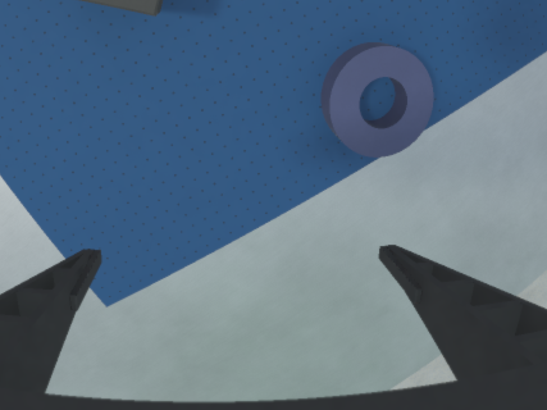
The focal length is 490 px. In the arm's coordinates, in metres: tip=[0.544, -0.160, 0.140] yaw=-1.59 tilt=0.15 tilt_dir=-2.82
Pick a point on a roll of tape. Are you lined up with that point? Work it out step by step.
Roll of tape: at (404, 106)
Spot straight below the gripper: (213, 123)
Gap right in the picture ≈ 0.117 m
Gap up in the picture ≈ 0.013 m
Picture right, in the arm's axes = (cos(yaw), sin(yaw)) = (cos(-1.59), sin(-1.59)) = (-0.019, -1.000)
Picture up, in the arm's axes = (-sin(yaw), cos(yaw)) = (1.000, -0.019)
Move = gap right × picture right + gap up × picture up = 0.117 × (-0.019, -1.000) + 0.013 × (1.000, -0.019) = (0.011, -0.117) m
Target = tip + move = (0.544, -0.160) + (0.011, -0.117) = (0.555, -0.277) m
Distance to move = √(0.011² + (-0.117)²) = 0.118 m
Lined up (within 0.02 m)? 0.118 ≥ 0.02, so no
